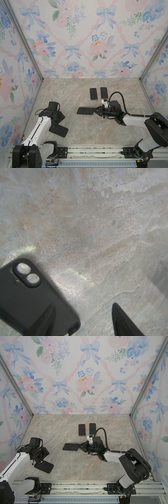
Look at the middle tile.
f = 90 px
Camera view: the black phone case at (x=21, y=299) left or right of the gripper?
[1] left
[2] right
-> [1]
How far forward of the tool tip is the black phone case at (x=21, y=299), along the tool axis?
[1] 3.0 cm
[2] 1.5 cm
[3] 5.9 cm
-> [1]
